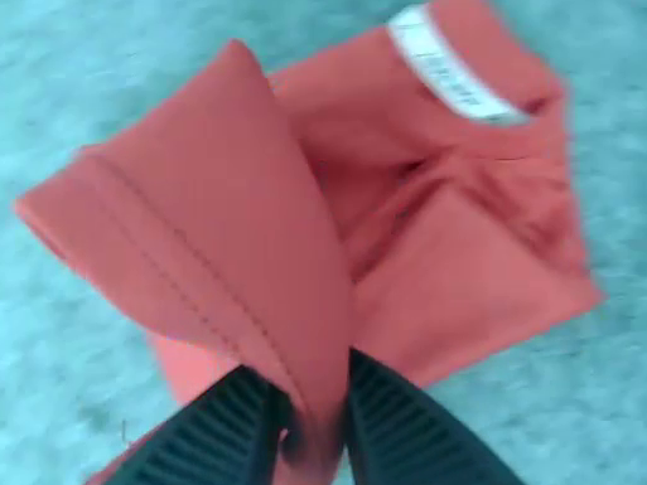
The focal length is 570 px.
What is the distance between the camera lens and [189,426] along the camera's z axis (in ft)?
0.327

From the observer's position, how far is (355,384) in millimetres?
119

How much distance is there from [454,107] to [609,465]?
16.5cm

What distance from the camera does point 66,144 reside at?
23.2 cm

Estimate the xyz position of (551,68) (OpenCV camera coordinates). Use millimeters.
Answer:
(90, -68, 223)

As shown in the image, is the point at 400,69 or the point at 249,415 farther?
the point at 400,69

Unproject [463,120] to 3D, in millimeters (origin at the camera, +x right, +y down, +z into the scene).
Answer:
(53, -46, 213)

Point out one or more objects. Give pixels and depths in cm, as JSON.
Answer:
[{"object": "shirt", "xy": [462, 253], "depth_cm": 20.5}]

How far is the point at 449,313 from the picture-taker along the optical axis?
20.7cm

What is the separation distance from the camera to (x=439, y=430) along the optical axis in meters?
0.099

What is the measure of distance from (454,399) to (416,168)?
0.328ft

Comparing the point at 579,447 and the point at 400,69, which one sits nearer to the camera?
the point at 400,69

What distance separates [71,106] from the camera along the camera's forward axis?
0.757ft

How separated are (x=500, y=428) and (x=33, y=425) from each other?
195 millimetres

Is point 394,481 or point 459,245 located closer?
point 394,481

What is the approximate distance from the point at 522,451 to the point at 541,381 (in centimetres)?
3.2

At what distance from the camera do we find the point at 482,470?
87 millimetres

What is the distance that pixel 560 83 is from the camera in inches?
8.62
